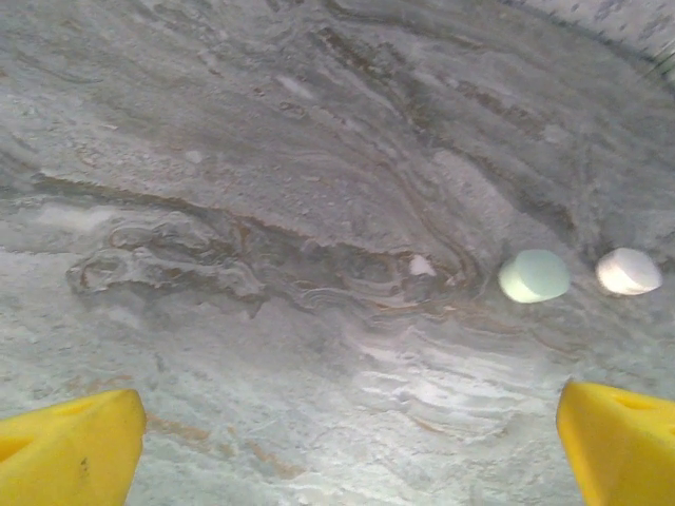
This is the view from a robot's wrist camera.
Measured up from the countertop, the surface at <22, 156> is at 0.00 metres.
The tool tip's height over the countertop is 0.15 metres.
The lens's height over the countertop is 0.24 metres.
